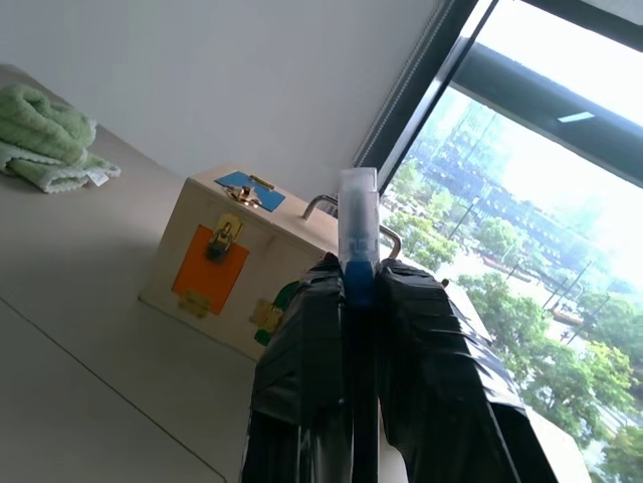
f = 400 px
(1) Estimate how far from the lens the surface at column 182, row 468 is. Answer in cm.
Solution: 24.2 cm
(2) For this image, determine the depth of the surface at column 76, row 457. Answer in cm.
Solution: 22.1 cm
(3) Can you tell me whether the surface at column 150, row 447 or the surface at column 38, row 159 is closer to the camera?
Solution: the surface at column 150, row 447
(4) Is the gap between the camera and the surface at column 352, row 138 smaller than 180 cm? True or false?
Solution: true
